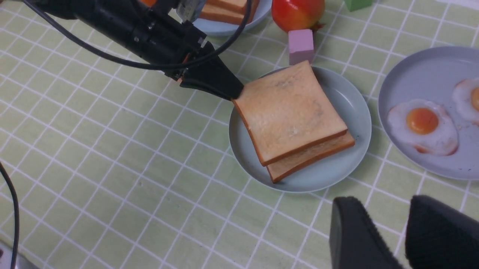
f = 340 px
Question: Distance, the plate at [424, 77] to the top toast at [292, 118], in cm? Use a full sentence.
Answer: The plate at [424, 77] and the top toast at [292, 118] sit about 19.6 centimeters from each other.

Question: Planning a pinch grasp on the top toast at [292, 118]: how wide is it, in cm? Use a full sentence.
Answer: The real-world width of the top toast at [292, 118] is close to 10.8 centimeters.

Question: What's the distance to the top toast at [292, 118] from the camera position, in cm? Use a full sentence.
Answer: The top toast at [292, 118] sits 42.7 centimeters from the camera.

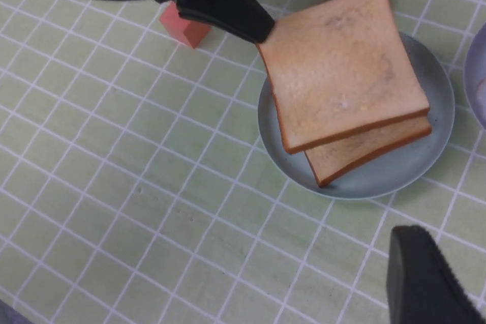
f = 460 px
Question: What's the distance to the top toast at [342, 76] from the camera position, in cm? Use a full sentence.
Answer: The top toast at [342, 76] sits 38.0 centimeters from the camera.

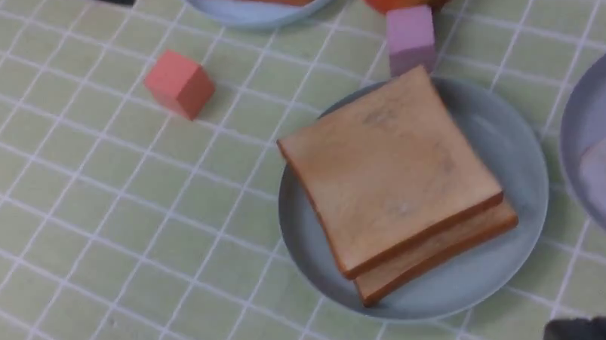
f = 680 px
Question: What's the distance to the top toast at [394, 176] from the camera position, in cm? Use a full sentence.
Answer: The top toast at [394, 176] sits 45.4 centimeters from the camera.

